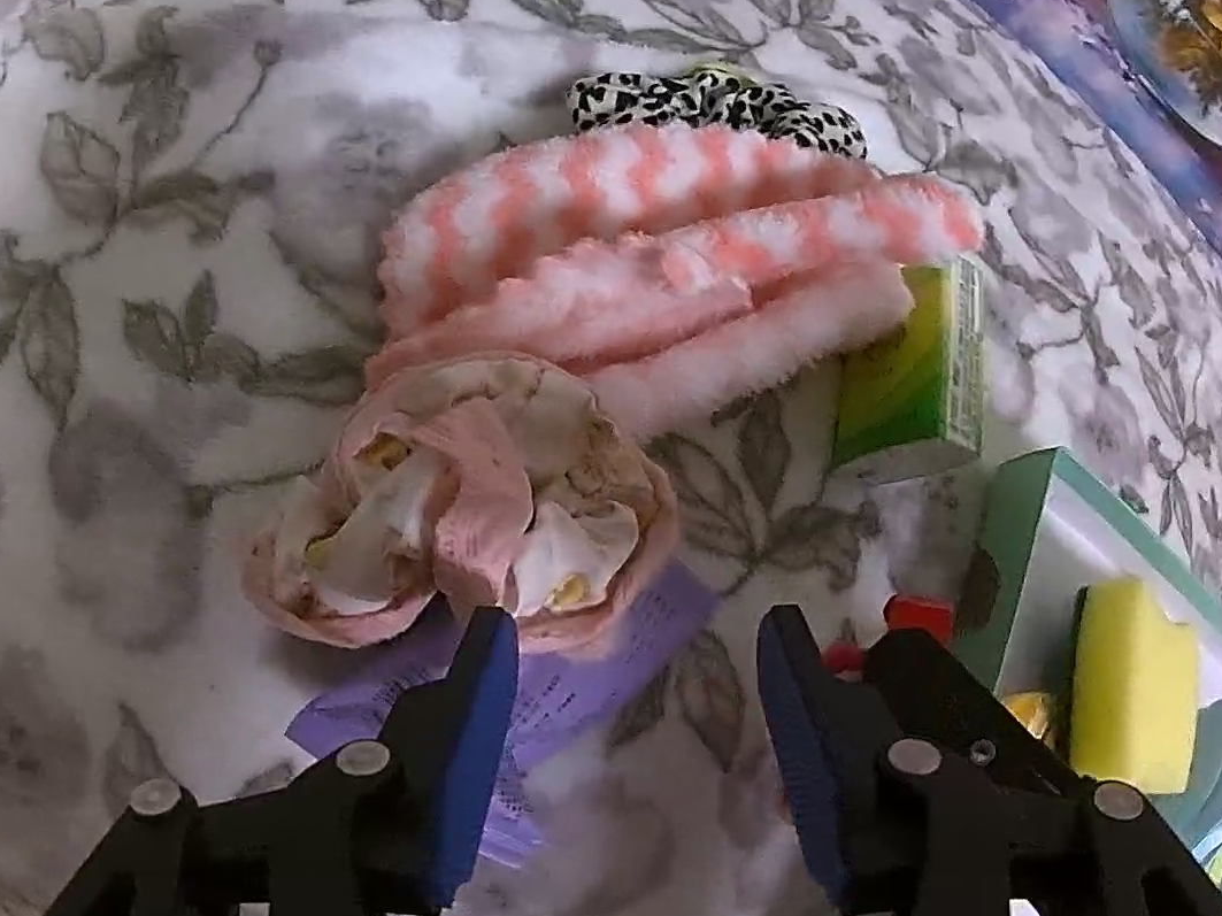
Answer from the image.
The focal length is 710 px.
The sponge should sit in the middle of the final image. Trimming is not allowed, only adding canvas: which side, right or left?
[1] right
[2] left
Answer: 1
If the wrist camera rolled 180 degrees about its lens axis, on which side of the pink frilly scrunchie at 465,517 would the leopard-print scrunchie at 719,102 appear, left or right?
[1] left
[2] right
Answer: 1
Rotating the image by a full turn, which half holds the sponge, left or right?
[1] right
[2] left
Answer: 1
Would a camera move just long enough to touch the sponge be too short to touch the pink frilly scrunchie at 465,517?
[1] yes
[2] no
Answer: 2
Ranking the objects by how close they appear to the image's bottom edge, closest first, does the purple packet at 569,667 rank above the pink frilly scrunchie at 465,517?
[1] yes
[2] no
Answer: 1
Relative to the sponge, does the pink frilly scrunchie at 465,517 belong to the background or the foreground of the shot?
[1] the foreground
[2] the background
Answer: 1
